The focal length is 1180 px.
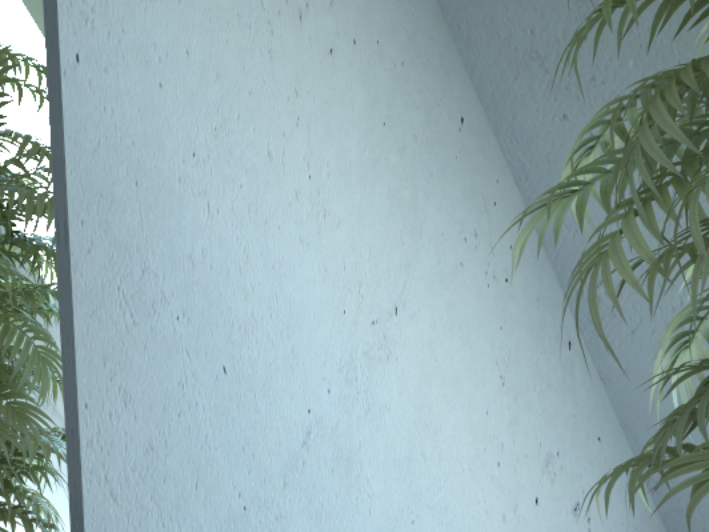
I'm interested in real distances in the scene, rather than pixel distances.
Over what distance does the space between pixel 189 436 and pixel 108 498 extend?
18 centimetres

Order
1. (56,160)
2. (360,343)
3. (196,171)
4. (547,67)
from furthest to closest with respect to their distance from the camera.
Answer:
(547,67), (360,343), (196,171), (56,160)

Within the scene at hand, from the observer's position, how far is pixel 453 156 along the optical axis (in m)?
2.39

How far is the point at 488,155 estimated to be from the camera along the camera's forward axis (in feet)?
8.16

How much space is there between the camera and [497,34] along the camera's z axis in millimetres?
2348

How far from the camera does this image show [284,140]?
1997 mm

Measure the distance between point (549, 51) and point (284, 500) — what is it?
1013 millimetres

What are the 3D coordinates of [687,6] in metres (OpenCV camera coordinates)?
(0.59, -0.46, 2.12)

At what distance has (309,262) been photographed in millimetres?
2028

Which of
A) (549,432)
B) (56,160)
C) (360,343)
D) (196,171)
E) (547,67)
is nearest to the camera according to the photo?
(56,160)

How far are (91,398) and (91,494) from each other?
13cm

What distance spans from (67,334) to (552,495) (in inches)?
53.0

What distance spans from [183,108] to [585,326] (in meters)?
1.26

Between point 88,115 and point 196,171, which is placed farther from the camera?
point 196,171

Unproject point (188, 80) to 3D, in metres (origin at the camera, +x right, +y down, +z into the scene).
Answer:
(-0.26, -0.29, 1.83)

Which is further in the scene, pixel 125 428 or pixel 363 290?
pixel 363 290

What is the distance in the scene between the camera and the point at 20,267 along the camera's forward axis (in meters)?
1.59

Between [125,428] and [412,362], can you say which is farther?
[412,362]

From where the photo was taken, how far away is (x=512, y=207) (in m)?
2.55

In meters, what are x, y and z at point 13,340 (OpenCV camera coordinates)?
(-0.46, 0.10, 1.58)

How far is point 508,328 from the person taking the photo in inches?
98.8

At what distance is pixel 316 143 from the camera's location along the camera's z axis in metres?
2.06

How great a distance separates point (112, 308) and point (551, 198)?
653mm
